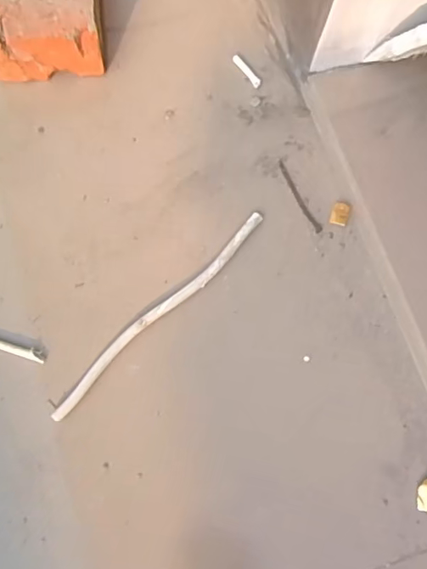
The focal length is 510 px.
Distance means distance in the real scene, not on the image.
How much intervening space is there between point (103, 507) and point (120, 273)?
0.186 metres

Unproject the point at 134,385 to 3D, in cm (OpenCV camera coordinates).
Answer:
(-6.4, 8.1, 40.8)

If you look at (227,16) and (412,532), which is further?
(227,16)

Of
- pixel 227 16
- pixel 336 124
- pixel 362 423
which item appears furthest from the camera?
pixel 227 16

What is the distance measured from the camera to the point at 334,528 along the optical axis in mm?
384

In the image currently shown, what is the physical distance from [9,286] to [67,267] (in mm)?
50

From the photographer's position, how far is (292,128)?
482 mm

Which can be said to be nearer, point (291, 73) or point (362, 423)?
point (362, 423)

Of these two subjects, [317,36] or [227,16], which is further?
[227,16]

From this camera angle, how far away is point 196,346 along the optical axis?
419mm

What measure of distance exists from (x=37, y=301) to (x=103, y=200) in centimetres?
10.5

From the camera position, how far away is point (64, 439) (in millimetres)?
392

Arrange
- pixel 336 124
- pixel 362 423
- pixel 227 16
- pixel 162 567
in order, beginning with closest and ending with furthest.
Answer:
1. pixel 162 567
2. pixel 362 423
3. pixel 336 124
4. pixel 227 16

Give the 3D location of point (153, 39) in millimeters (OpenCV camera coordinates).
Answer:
(-58, -236, 500)

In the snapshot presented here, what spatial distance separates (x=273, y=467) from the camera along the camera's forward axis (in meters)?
0.397

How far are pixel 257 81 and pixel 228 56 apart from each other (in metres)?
0.040

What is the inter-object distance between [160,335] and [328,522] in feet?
0.641

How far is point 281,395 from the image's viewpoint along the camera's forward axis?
41.3 centimetres

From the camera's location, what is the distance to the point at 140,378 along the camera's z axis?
1.345 feet

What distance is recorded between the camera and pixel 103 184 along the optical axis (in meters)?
0.455

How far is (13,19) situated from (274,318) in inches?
13.27

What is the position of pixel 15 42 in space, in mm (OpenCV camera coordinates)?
(-168, -206, 438)

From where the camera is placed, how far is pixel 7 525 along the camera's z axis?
0.387m
